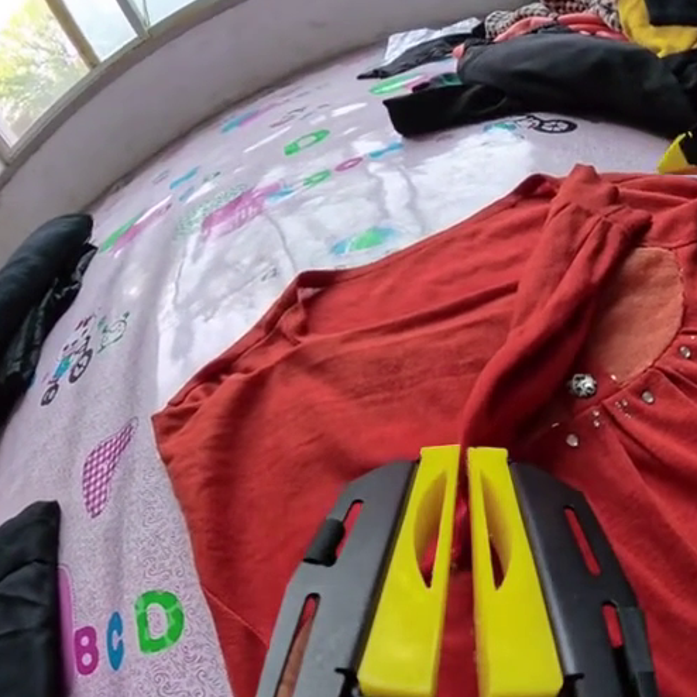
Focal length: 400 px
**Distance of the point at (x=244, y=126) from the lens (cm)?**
About 140.4 centimeters

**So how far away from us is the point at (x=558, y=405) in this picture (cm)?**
About 24.7 centimeters

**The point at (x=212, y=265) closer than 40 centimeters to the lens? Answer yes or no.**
No

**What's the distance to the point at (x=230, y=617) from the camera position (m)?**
About 0.237 meters

